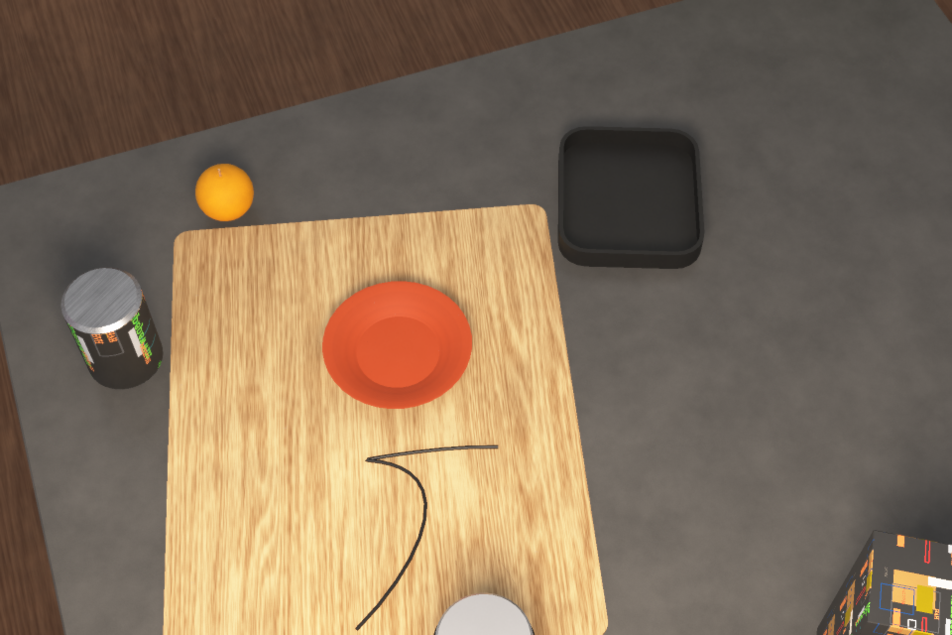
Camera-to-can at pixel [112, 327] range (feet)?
4.2 ft
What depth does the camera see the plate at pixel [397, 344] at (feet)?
4.5 ft
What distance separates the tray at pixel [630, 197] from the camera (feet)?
4.9 ft
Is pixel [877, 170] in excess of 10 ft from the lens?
No
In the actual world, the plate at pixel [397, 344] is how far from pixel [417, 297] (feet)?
0.2 ft
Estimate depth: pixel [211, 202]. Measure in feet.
4.7 ft
